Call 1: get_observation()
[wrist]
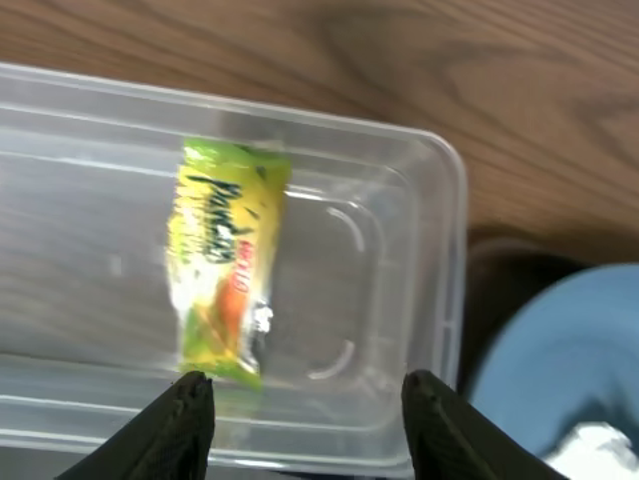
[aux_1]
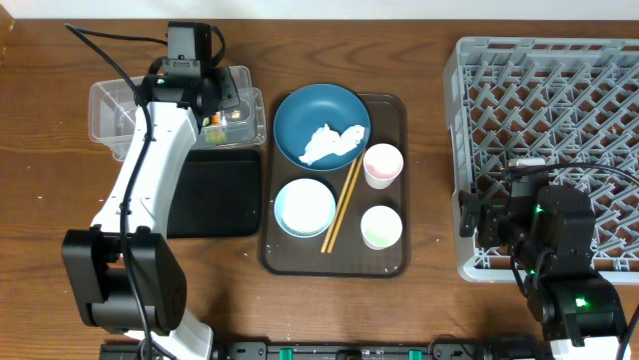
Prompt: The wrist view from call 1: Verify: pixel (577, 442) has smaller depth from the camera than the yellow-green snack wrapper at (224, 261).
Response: no

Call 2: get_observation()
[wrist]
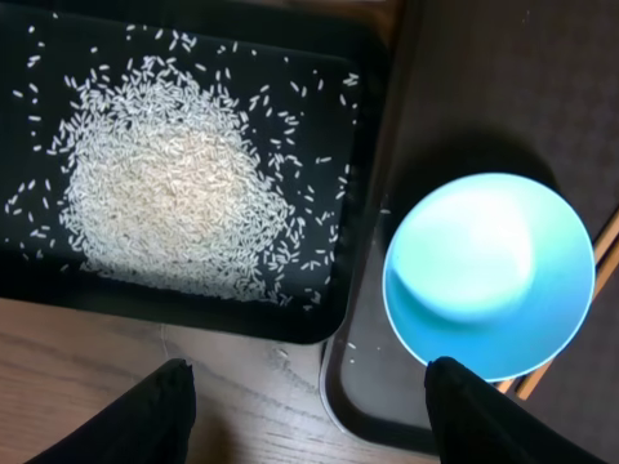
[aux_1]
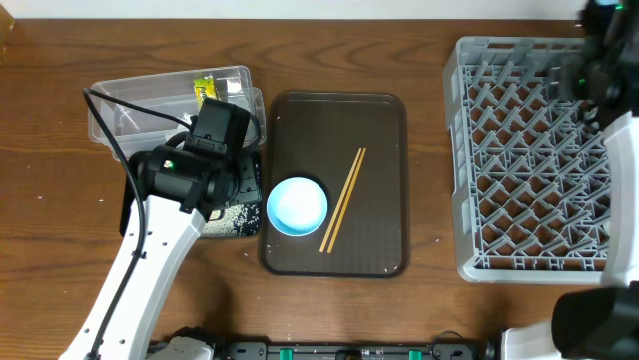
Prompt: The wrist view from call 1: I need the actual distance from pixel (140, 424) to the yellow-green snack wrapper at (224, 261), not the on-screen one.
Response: approximately 5.2 inches

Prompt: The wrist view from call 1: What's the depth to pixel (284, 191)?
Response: approximately 7.7 inches

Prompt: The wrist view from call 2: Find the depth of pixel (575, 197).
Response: approximately 10.8 inches

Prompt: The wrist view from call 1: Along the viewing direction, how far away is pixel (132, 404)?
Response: approximately 9.3 inches

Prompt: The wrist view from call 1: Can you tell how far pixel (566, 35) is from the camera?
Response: approximately 12.2 inches

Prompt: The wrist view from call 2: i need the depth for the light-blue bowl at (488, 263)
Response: approximately 11.0 inches

